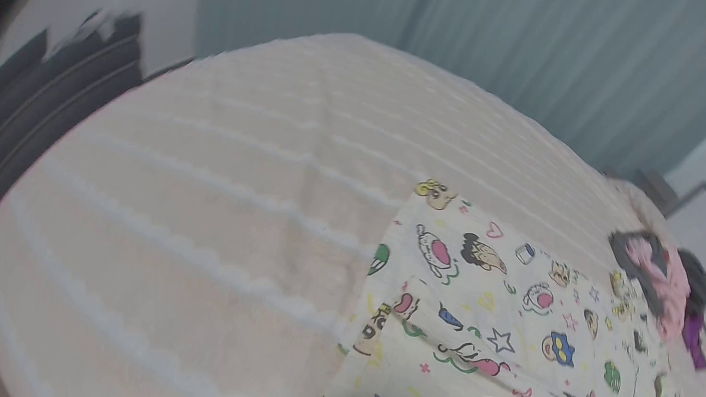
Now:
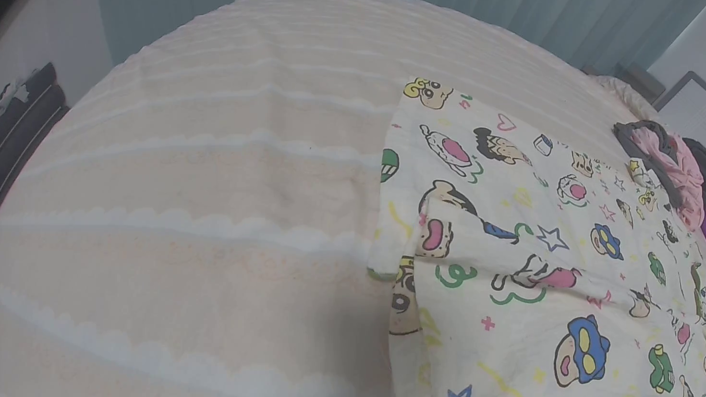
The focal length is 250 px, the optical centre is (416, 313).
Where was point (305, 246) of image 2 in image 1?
[297, 314]
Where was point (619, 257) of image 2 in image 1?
[569, 364]
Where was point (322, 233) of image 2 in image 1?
[312, 306]
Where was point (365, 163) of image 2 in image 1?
[362, 253]
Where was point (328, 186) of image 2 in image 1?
[328, 268]
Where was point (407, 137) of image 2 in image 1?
[403, 235]
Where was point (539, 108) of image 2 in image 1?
[538, 214]
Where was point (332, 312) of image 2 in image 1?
[302, 370]
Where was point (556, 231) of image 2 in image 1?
[508, 335]
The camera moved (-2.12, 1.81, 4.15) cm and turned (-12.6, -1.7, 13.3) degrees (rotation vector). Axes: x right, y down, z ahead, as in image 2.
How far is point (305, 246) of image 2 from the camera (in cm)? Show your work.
In image 1: (297, 314)
Lens distortion: too large to triangulate
Estimated depth ≈ 12.1 cm
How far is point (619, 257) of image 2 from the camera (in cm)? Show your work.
In image 1: (569, 364)
Lens distortion: too large to triangulate
Estimated depth ≈ 19.6 cm
